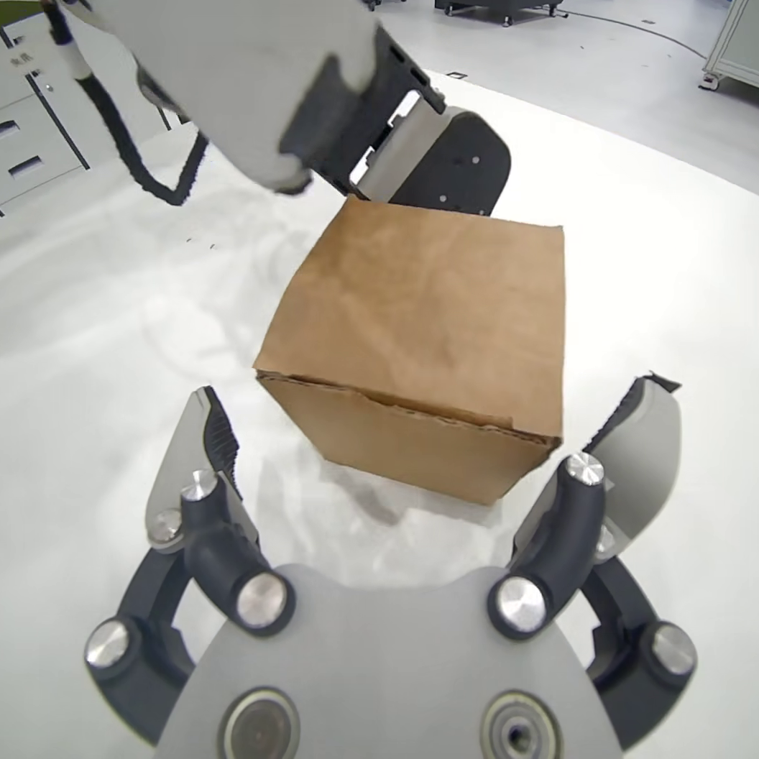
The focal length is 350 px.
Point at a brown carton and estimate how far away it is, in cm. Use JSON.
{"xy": [412, 348], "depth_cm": 8.8}
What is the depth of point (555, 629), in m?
0.06
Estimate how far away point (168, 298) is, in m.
0.23
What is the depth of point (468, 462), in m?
0.11
